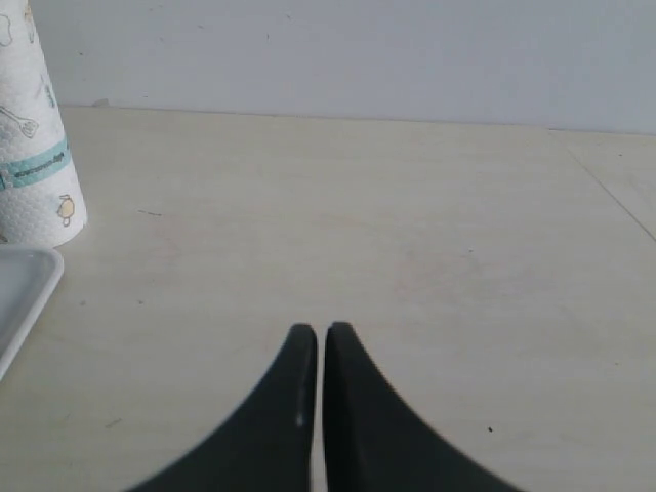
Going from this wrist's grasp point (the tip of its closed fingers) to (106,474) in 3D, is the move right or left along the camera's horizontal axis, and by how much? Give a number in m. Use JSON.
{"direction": "left", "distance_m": 0.114}

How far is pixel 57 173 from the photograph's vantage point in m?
0.39

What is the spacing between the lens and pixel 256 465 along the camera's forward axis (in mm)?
63

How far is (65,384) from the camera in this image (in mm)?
308

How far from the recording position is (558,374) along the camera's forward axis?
339 millimetres

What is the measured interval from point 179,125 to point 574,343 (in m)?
0.49

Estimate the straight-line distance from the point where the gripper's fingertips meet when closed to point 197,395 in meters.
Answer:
0.21

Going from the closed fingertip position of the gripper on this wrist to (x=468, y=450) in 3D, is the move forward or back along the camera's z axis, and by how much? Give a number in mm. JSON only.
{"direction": "forward", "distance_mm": 170}

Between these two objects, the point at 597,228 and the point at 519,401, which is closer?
the point at 519,401

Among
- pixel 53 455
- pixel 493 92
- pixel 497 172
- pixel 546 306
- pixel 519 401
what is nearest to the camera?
pixel 53 455

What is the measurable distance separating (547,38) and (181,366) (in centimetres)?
57.2

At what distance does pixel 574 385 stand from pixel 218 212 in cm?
31.9

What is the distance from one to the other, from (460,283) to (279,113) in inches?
14.48

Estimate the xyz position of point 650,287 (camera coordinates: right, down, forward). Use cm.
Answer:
(26.9, 5.4, 42.4)

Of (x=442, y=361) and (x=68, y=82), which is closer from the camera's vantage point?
(x=442, y=361)

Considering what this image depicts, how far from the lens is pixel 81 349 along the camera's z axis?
0.33 m

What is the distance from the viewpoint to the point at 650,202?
1.782 ft

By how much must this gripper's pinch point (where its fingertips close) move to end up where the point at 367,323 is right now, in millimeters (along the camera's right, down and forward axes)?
(31, 41, 246)

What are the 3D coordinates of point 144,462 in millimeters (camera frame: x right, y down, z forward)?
(-97, 128, 271)

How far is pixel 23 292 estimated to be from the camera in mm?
365

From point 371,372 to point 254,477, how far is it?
0.120ft

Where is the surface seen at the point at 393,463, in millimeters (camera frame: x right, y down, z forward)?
(9, 31, 65)

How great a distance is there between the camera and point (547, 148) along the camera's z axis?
25.38 inches

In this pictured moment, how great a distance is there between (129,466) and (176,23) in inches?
19.60

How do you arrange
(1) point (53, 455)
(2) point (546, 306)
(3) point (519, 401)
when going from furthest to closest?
(2) point (546, 306) → (3) point (519, 401) → (1) point (53, 455)

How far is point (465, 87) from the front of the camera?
0.66 m
